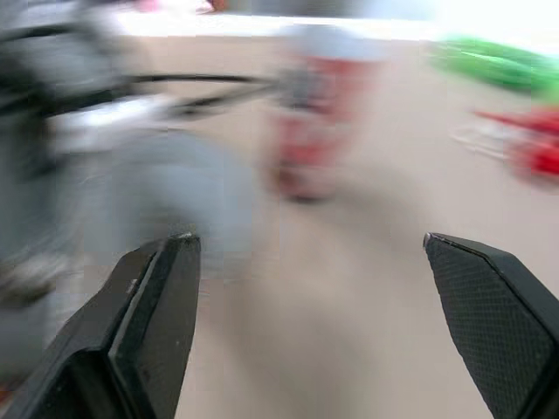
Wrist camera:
I need the actual distance from the point at (546, 291) to the point at (450, 291), not the on-screen one.
(A) 1.4 cm (B) 2.6 cm
Answer: B
Which is closer to where the photo was taken from, the point at (546, 291) or the point at (438, 254)?
(A) the point at (438, 254) (B) the point at (546, 291)
Answer: B
How far apart, point to point, are the point at (477, 271) and the point at (438, 254)?
(A) 2.0 cm (B) 1.0 cm
Answer: A
How much more depth does the point at (450, 291) have than the point at (162, 281)?
(A) 1.0 cm (B) 0.4 cm (C) 4.6 cm (D) 2.1 cm
Answer: D
Need depth of the point at (447, 251) from the camera.
(A) 19.6 cm (B) 13.4 cm (C) 9.1 cm
Answer: C
i need the depth for the point at (469, 270)
(A) 8.0 cm (B) 5.3 cm
Answer: A
Please report the distance between the lens and the point at (477, 271).
(A) 7.7 cm (B) 12.6 cm
Answer: A
Length of the straight line joining the point at (162, 281) and the point at (469, 270)?
(A) 14.8 cm (B) 31.3 cm (C) 7.0 cm (D) 66.4 cm
Answer: C
